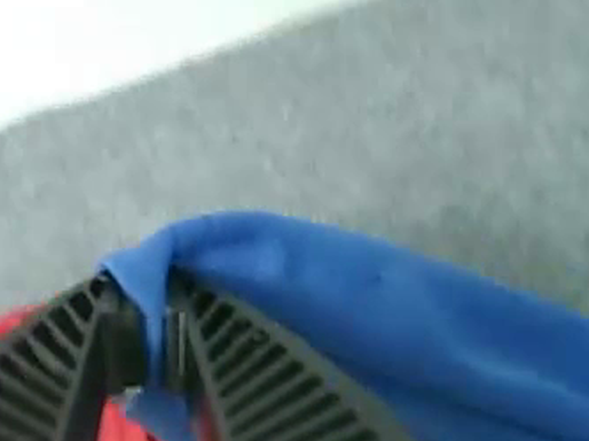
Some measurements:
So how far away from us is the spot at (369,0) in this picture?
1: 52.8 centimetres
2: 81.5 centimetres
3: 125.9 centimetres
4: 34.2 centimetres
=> 1
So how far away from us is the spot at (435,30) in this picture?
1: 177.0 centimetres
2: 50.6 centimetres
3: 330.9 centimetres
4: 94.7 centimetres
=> 2
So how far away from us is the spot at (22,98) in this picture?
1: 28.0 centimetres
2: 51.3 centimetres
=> 2
